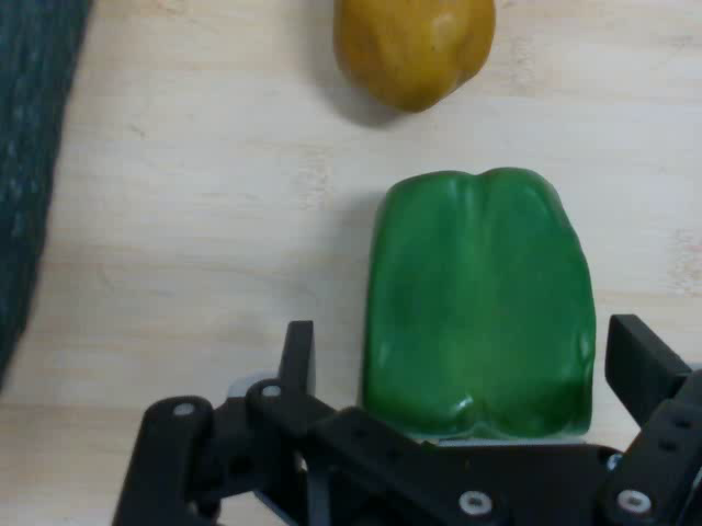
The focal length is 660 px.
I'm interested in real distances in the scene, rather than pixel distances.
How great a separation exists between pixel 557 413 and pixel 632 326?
3.0 centimetres

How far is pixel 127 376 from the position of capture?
22.6 cm

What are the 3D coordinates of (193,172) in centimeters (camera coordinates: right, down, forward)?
(-5.7, -3.2, 23.8)

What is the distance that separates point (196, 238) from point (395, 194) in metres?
0.078

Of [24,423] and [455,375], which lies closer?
[455,375]

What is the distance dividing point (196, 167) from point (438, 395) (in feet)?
0.402

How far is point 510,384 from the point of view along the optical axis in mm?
176

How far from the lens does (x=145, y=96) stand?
24.3 centimetres

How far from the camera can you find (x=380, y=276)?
0.185m

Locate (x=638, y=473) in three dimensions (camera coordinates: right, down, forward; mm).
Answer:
(43, 32, 100)

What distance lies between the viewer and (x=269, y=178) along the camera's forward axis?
0.239 metres

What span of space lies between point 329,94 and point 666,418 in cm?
16.8

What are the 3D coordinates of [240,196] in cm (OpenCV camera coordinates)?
(-4.0, -2.3, 23.7)

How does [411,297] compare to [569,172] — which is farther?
[569,172]

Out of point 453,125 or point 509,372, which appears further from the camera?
point 453,125

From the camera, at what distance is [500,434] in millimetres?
175

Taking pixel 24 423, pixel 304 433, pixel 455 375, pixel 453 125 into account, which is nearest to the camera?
pixel 304 433

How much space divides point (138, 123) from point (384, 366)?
0.433ft

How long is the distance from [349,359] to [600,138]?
0.405 ft

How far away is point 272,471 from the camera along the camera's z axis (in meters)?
0.133

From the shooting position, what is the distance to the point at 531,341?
0.179 m

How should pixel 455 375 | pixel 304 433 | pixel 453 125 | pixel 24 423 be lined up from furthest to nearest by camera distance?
pixel 453 125 > pixel 24 423 > pixel 455 375 > pixel 304 433

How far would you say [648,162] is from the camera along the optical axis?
24.6 cm
